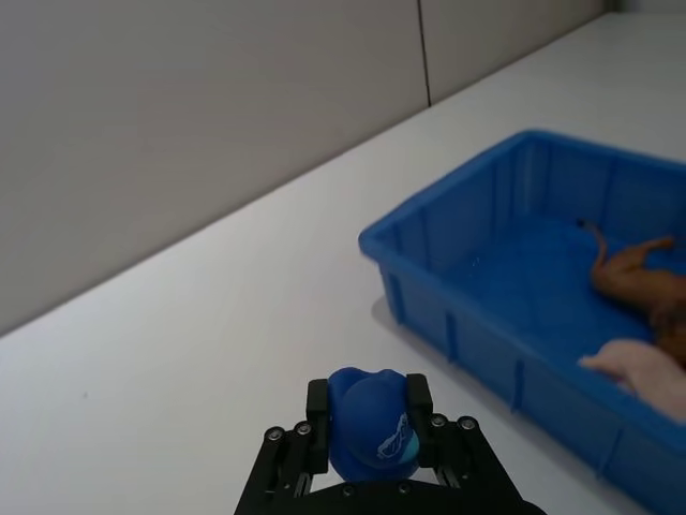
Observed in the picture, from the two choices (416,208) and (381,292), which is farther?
(381,292)

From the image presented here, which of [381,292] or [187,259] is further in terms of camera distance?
[187,259]

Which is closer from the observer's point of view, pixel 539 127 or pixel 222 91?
pixel 222 91

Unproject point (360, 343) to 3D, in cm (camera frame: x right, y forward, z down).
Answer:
(1.1, 29.4, 6.4)

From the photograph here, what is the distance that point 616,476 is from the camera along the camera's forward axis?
190mm

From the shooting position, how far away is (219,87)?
0.42 meters

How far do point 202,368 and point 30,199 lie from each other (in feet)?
0.72

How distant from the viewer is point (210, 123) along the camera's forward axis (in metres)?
0.43

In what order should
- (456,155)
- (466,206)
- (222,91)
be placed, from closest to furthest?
(466,206) < (222,91) < (456,155)

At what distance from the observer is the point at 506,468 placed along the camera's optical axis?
0.21 metres

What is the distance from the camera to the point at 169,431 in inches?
10.69

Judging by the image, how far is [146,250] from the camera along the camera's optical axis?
0.44 metres

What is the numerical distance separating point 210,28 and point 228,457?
363 millimetres

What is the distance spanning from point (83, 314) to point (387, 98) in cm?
42.1

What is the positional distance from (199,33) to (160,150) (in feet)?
0.38

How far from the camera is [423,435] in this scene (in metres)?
0.15

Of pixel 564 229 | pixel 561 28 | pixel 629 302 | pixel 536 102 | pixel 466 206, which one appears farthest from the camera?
pixel 561 28

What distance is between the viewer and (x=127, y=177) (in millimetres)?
401

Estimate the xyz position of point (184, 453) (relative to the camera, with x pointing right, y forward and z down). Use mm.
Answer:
(-99, 258, 124)

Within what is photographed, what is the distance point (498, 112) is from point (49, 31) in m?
0.46

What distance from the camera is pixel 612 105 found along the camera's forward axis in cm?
47.1

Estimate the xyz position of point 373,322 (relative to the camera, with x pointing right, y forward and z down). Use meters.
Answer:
(0.021, 0.305, 0.051)

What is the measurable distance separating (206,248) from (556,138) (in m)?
0.33
